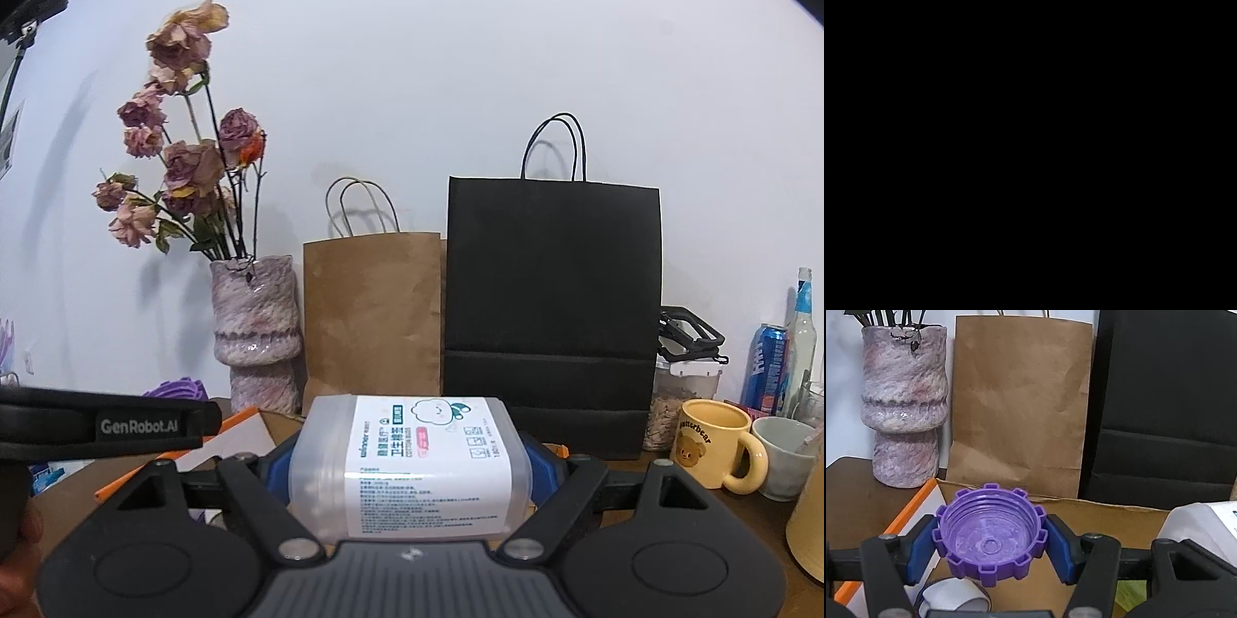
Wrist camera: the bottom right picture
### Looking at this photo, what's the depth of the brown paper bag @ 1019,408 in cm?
46.8

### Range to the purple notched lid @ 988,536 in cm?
14.8

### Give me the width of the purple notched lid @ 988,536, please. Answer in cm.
4.9

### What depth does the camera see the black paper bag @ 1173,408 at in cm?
40.0

